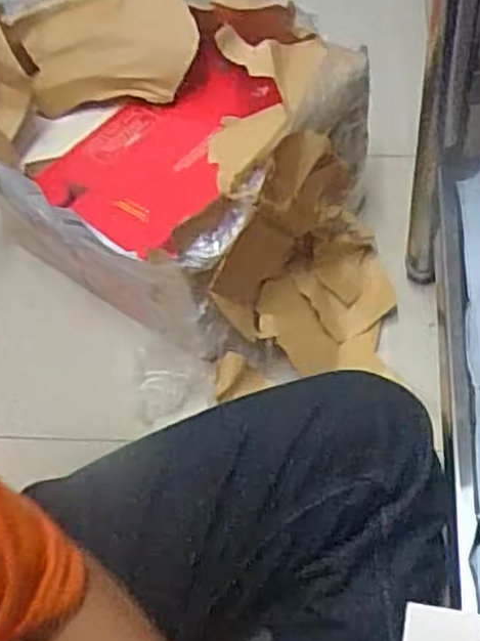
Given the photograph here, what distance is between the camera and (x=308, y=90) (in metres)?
0.712

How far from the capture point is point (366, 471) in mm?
509

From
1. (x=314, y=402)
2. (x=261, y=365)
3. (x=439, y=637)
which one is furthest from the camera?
(x=261, y=365)

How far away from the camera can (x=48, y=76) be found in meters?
0.830

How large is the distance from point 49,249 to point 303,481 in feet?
1.404

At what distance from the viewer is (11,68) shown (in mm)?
758

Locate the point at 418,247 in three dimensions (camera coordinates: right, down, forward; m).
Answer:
(0.182, -0.075, 0.758)

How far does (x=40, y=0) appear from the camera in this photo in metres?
0.814

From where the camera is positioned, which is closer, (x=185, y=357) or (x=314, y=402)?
(x=314, y=402)

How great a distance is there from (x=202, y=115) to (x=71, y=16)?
175 mm

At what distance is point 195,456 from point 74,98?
0.445 metres

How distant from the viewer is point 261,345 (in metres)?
0.714

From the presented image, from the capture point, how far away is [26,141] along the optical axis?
0.803 meters

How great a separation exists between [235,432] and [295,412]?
0.154 ft

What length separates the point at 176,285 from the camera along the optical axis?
0.677m

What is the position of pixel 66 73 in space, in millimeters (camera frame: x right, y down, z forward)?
(-178, -255, 823)

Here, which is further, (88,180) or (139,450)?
(88,180)

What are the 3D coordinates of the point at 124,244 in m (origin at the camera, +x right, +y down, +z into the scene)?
(-0.103, -0.068, 0.702)

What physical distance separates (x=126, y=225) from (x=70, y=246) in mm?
69

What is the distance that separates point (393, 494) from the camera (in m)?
0.502

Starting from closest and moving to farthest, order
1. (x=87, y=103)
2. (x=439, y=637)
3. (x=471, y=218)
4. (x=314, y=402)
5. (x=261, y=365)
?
(x=439, y=637) → (x=314, y=402) → (x=471, y=218) → (x=261, y=365) → (x=87, y=103)

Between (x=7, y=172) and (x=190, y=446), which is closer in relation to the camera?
(x=190, y=446)

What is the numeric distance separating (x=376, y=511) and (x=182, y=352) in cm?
32.2
